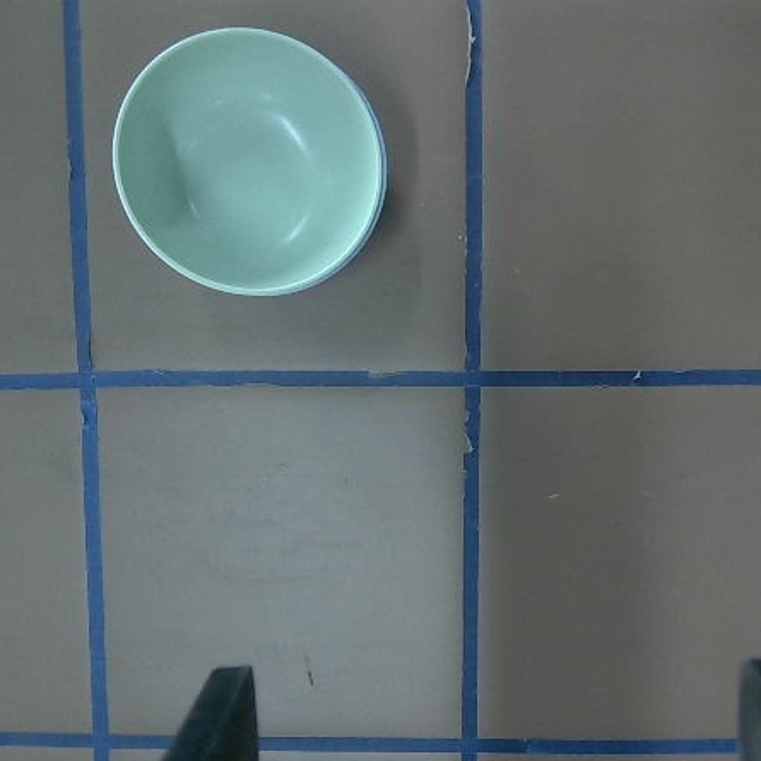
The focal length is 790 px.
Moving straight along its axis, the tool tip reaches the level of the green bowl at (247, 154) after 32.3 centimetres.
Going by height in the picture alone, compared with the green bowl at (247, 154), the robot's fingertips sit lower.
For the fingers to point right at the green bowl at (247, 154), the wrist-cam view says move up.
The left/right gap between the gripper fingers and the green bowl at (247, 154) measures 12.2 centimetres left.
